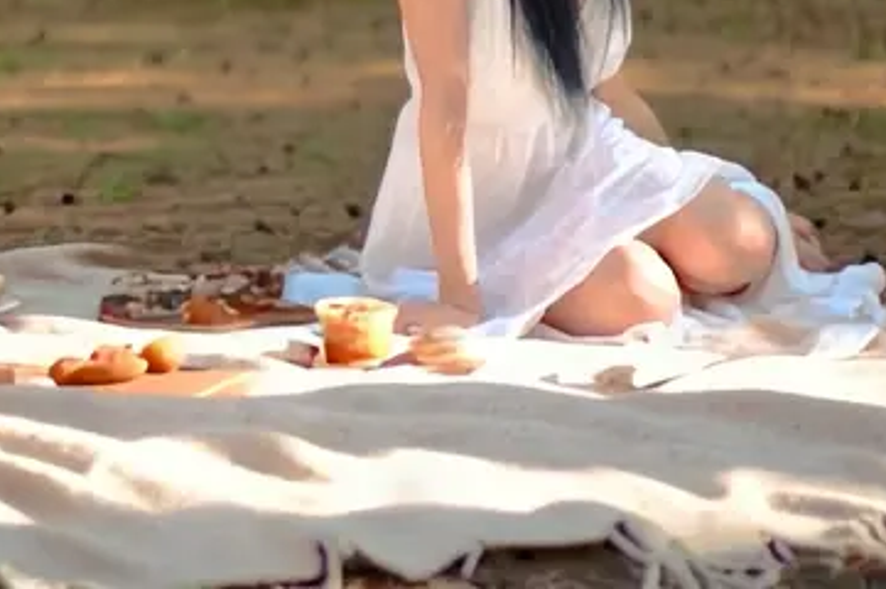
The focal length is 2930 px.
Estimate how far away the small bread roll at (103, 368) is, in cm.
530.9
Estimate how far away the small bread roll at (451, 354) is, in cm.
544.5
